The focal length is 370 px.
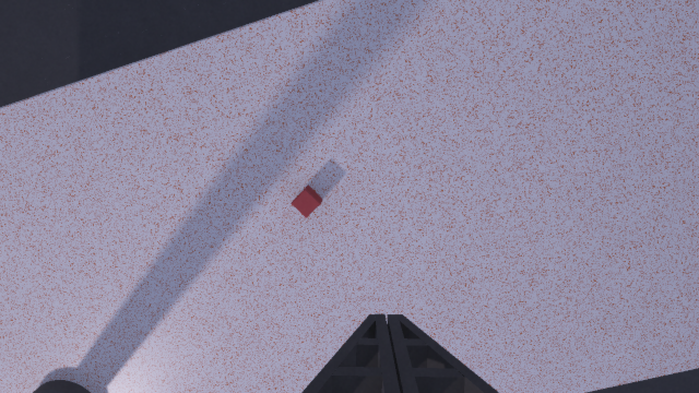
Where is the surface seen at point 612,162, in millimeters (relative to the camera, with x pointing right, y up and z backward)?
(270, 35, -379)

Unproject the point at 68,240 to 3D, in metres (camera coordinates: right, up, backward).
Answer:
(-0.318, -0.050, -0.418)

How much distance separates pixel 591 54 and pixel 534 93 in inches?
2.44

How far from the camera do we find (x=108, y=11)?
1.209 meters

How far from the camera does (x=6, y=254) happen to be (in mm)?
424

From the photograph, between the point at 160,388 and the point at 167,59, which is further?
the point at 160,388

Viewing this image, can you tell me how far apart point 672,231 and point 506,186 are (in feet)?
0.608

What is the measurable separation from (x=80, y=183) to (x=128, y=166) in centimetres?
5.9

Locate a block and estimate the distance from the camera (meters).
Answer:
(307,201), 0.376 meters

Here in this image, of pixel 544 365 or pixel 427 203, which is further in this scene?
pixel 544 365

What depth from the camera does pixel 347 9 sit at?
355 mm

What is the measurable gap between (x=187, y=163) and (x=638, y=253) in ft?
1.625

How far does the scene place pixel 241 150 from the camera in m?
0.388

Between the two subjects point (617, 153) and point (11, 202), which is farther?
point (11, 202)

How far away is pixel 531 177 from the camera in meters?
0.385

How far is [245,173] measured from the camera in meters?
0.394

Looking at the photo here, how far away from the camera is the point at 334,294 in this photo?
1.383 feet

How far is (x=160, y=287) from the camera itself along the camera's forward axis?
42.7 centimetres
